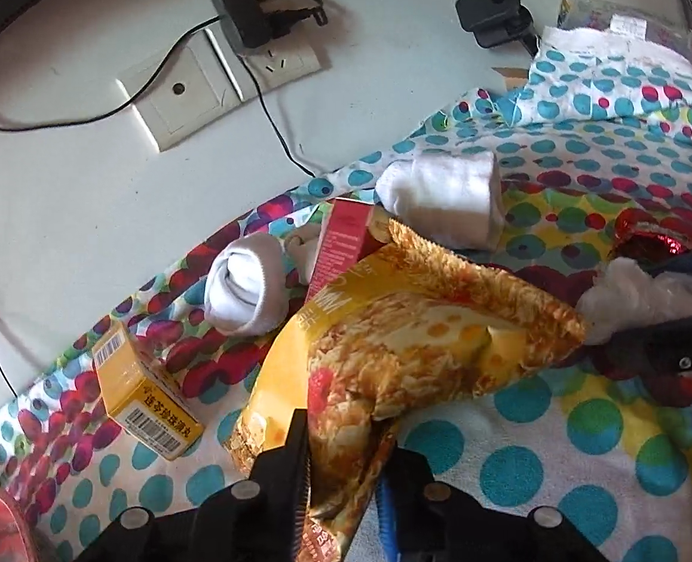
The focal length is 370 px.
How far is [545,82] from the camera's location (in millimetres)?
320

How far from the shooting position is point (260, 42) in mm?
237

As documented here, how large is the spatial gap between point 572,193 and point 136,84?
345mm

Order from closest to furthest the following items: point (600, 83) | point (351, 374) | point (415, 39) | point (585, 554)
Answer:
point (585, 554)
point (351, 374)
point (600, 83)
point (415, 39)

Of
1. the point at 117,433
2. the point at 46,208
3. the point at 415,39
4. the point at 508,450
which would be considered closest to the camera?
the point at 508,450

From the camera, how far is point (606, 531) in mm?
79

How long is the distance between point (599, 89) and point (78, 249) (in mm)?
535

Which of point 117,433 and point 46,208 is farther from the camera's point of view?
point 46,208

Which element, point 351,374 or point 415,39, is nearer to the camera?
point 351,374

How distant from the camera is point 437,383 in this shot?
0.088 metres

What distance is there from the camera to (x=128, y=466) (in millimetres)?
177

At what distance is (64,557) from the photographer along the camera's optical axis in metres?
0.129

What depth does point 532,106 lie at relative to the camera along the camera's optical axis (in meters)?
0.319

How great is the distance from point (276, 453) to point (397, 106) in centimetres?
38.2

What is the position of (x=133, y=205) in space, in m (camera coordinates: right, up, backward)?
(-0.191, 0.074, -0.288)

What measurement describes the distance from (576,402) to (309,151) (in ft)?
1.044

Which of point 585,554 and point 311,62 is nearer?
point 585,554

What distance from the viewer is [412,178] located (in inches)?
8.17

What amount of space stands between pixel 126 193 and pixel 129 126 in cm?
6.1

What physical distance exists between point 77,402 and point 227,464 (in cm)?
20.0

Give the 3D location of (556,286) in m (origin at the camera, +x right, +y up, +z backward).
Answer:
(0.111, 0.000, -0.171)

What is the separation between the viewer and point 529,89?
1.069 ft

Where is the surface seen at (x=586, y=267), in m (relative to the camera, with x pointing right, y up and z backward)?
(0.133, 0.011, -0.172)
